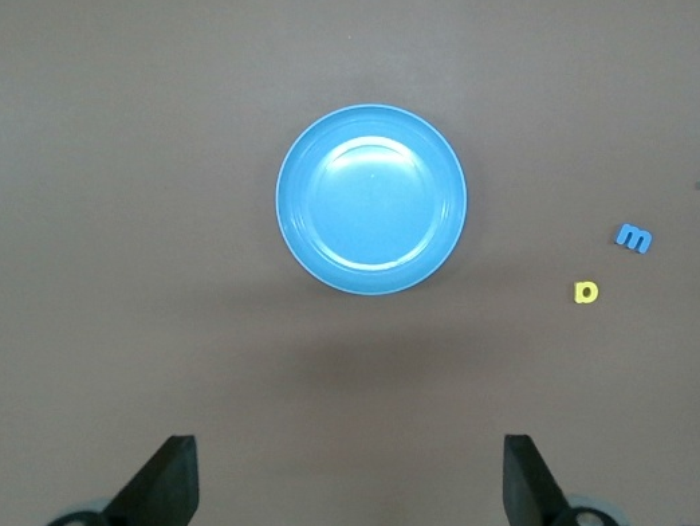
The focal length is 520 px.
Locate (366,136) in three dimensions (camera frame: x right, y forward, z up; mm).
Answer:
(18, 541, 133)

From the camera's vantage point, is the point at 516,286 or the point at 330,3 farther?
the point at 516,286

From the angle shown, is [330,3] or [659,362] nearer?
[330,3]

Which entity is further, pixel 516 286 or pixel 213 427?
pixel 213 427

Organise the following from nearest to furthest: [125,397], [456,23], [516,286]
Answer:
[456,23]
[516,286]
[125,397]

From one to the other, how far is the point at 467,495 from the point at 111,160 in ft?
1.804

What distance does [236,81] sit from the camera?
1.788 ft

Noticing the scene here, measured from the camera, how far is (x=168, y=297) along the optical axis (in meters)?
0.587

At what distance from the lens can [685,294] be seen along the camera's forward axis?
55.9 centimetres

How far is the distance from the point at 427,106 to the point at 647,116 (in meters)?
0.237

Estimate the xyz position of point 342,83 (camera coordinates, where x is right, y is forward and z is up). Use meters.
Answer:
(-0.007, 0.540, 0.187)

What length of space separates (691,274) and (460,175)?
29.0 cm

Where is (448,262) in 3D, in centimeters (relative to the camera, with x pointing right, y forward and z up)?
(10.9, 56.6, 0.1)

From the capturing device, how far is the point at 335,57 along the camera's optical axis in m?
0.536

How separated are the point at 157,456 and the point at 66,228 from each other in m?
0.517

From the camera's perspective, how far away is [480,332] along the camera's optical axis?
22.72 inches

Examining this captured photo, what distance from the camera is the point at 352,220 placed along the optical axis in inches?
21.91

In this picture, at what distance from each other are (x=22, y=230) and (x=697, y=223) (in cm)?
74.0

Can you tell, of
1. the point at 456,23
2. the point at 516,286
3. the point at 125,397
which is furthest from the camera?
the point at 125,397

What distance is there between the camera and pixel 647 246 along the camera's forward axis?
54.7 centimetres

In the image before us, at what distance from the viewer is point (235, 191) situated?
56.4 cm

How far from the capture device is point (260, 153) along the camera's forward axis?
55.6cm

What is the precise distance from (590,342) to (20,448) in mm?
664
